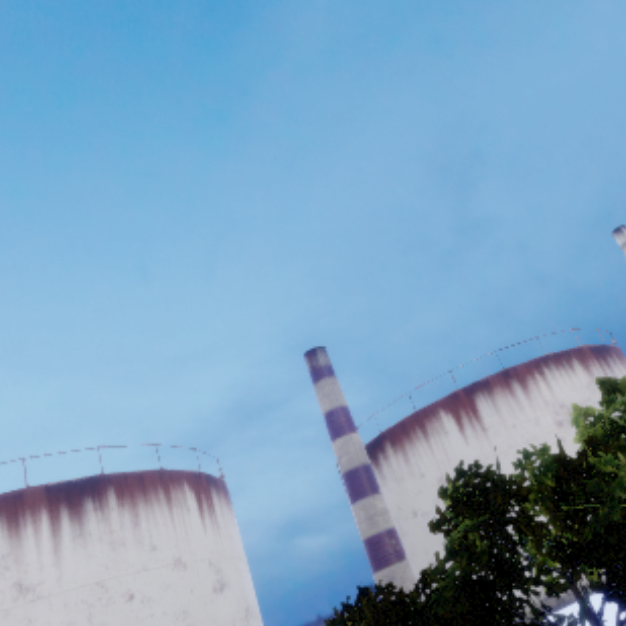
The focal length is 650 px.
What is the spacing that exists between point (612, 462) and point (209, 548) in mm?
71643

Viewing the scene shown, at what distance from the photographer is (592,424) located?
918 inches

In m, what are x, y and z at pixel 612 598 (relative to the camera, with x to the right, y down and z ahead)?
(7.43, 6.96, 15.59)

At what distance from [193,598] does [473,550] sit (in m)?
66.3

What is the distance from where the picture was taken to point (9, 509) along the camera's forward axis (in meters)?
69.7

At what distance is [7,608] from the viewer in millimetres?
65592

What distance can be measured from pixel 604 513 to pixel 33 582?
6507 centimetres

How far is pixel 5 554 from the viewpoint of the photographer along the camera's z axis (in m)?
67.7

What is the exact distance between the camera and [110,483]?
7512cm

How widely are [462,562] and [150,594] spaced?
6371 centimetres

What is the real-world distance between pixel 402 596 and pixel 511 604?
9.99 ft

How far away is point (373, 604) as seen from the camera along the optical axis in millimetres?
15076

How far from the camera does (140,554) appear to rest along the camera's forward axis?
73206 millimetres

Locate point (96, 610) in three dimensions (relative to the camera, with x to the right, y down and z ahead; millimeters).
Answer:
(-19810, 28093, 68011)

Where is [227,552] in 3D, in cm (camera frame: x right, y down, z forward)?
(-946, 2893, 8432)

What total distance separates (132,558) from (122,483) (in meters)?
7.97

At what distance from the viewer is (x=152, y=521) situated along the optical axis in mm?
76099

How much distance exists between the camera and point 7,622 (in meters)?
65.0
